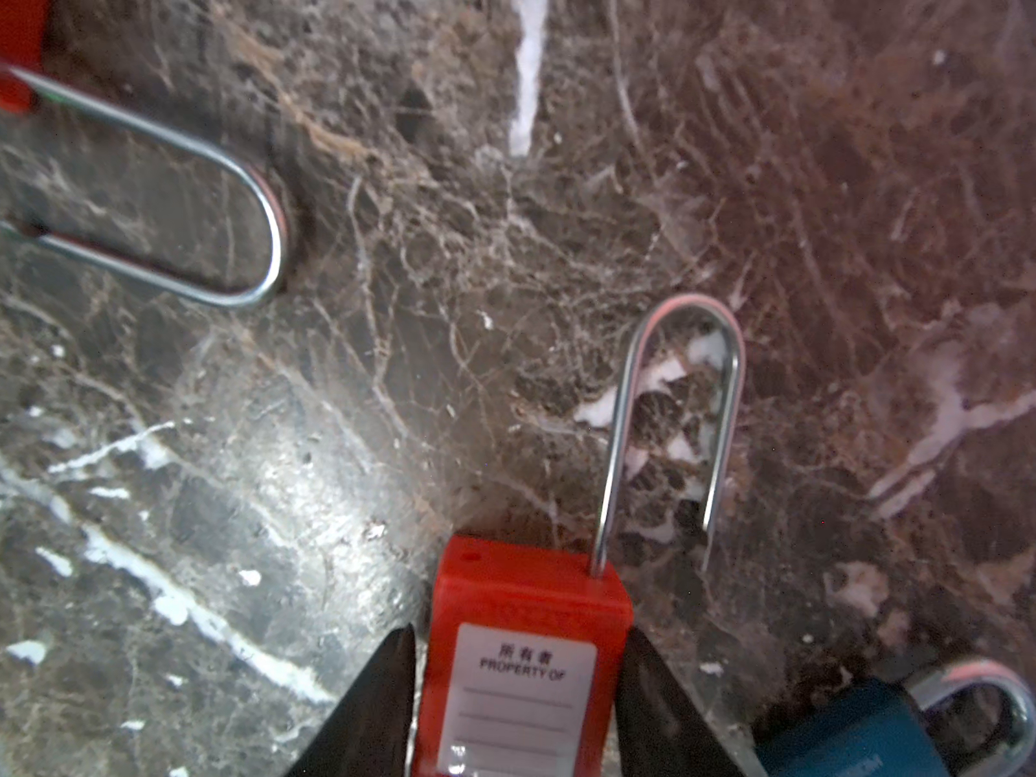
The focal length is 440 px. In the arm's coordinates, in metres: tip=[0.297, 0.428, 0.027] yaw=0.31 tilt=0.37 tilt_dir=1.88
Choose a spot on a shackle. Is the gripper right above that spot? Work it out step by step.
Shackle: at (702, 303)
Spot straight below the gripper: (504, 650)
Offset right in the picture ≈ 0.043 m
Offset up in the picture ≈ 0.069 m
Picture right, in the arm's axes = (cos(yaw), sin(yaw)) = (cos(0.31), sin(0.31)) = (0.952, 0.305)
Picture up, in the arm's axes = (-sin(yaw), cos(yaw)) = (-0.305, 0.952)
Move = offset right × picture right + offset up × picture up = 0.043 × (0.952, 0.305) + 0.069 × (-0.305, 0.952) = (0.020, 0.079) m
Goal = tip + move = (0.297, 0.428) + (0.020, 0.079) = (0.317, 0.507) m
Distance to move = √(0.020² + 0.079²) = 0.081 m
Lined up (within 0.02 m)? 0.081 ≥ 0.02, so no
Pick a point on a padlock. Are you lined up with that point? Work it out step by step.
Padlock: at (529, 627)
Spot straight below the gripper: (504, 650)
Offset right in the picture ≈ 0.004 m
Offset up in the picture ≈ 0.012 m
Picture right, in the arm's axes = (cos(yaw), sin(yaw)) = (cos(0.31), sin(0.31)) = (0.952, 0.305)
Picture up, in the arm's axes = (-sin(yaw), cos(yaw)) = (-0.305, 0.952)
Move = offset right × picture right + offset up × picture up = 0.004 × (0.952, 0.305) + 0.012 × (-0.305, 0.952) = (0.000, 0.013) m
Goal = tip + move = (0.297, 0.428) + (0.000, 0.013) = (0.297, 0.441) m
Distance to move = √(0.000² + 0.013²) = 0.013 m
Lined up (within 0.02 m)? 0.013 < 0.02, so yes
